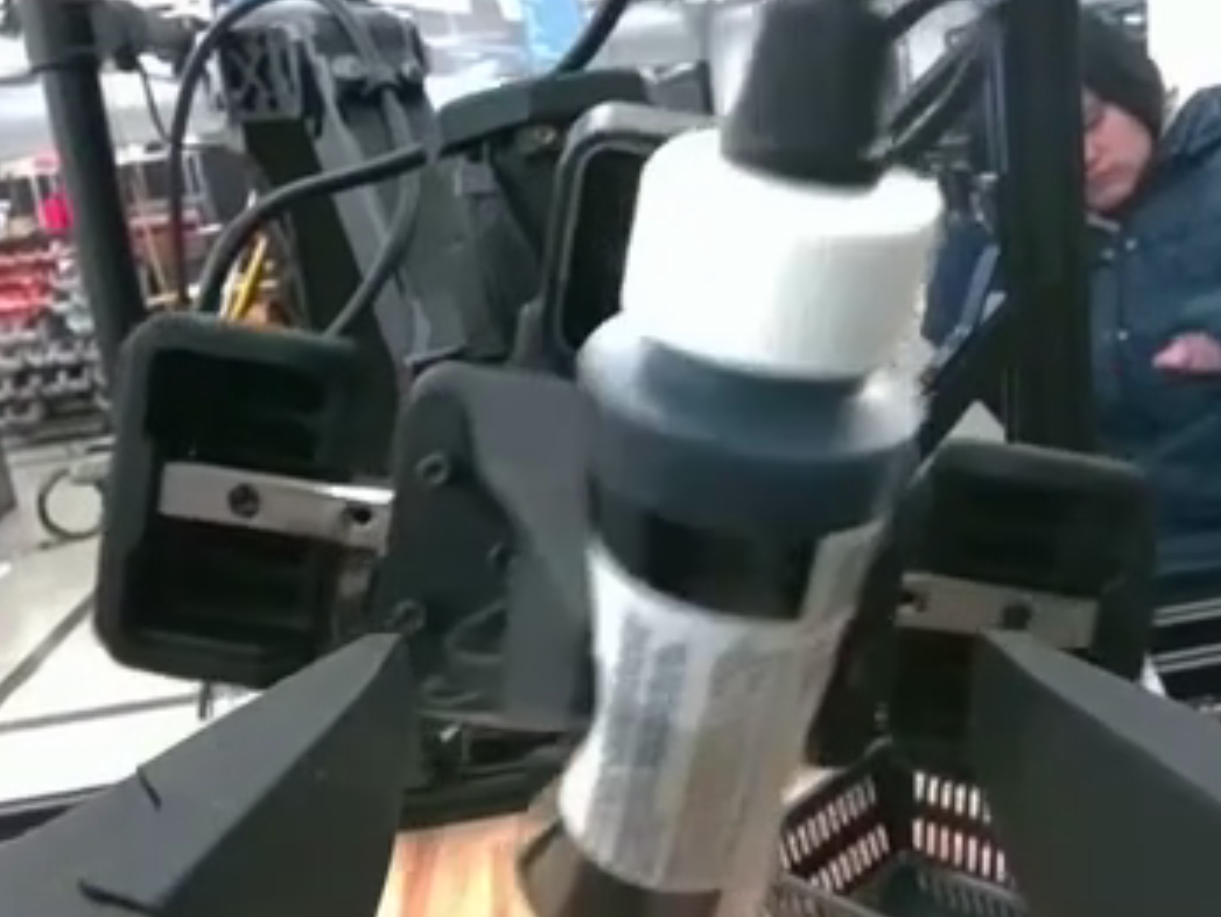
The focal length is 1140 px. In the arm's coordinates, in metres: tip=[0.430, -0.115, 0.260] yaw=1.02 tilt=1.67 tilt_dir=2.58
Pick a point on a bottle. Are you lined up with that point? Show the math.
Bottle: pixel (708, 502)
Spot straight below the gripper: (699, 673)
Offset right in the image ≈ 0.003 m
Offset up in the image ≈ -0.004 m
Image right, in the arm's axes = (cos(yaw), sin(yaw)) = (cos(1.02), sin(1.02)) = (0.523, 0.852)
Image up, in the arm's axes = (-sin(yaw), cos(yaw)) = (-0.852, 0.523)
Move = offset right × image right + offset up × image up = 0.003 × (0.523, 0.852) + (-0.004) × (-0.852, 0.523) = (0.005, 0.000) m
New position = tip + move = (0.430, -0.115) + (0.005, 0.000) = (0.435, -0.115) m
Length of the move = √(0.005² + 0.000²) = 0.005 m
Lined up (within 0.02 m)? 0.005 < 0.02, so yes
